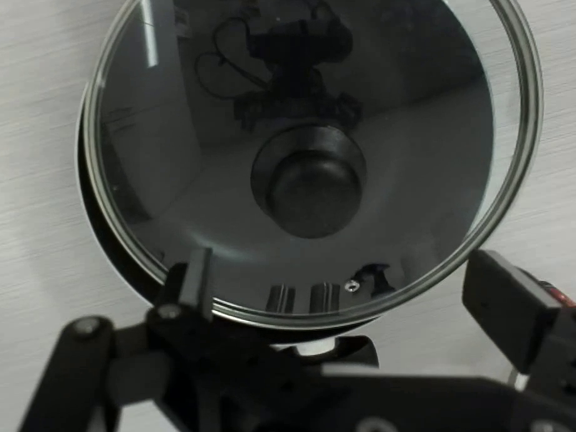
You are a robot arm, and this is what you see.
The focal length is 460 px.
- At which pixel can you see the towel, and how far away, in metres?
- I don't see the towel anywhere in the frame.
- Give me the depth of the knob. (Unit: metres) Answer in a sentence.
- The camera is separated from the knob by 0.233 m.
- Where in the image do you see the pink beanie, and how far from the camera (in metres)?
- I can't find the pink beanie in this picture.
